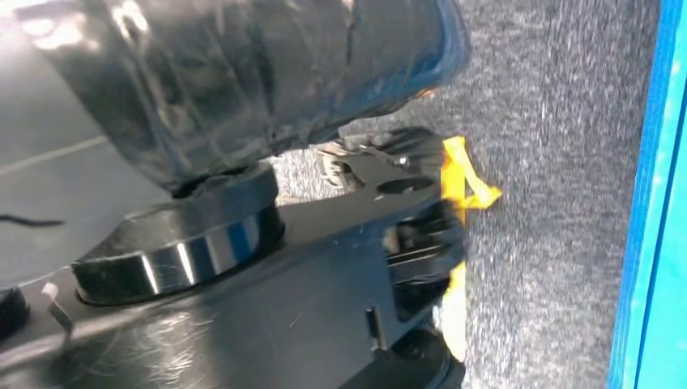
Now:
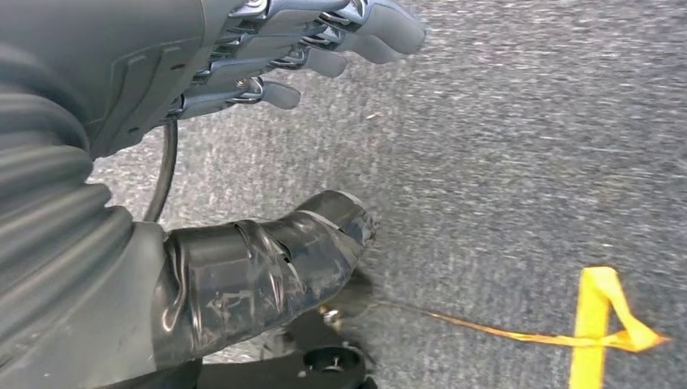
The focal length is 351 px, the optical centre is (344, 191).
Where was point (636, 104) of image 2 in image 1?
out of view
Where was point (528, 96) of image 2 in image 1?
out of view
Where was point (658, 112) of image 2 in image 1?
out of view
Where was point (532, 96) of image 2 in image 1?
out of view
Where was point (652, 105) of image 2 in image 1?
out of view
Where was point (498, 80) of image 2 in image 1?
out of view
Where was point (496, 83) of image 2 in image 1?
out of view
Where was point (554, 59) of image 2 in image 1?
out of view
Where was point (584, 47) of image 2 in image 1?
out of view
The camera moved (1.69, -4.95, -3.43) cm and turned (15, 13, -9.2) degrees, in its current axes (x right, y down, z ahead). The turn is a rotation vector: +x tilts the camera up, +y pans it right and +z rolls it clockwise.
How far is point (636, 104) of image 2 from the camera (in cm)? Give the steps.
Match in image 1: out of view, so can't triangulate
Depth by eye ≈ 20.7 cm
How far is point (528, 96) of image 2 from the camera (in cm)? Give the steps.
Match in image 1: out of view, so can't triangulate
Depth by eye ≈ 21.3 cm
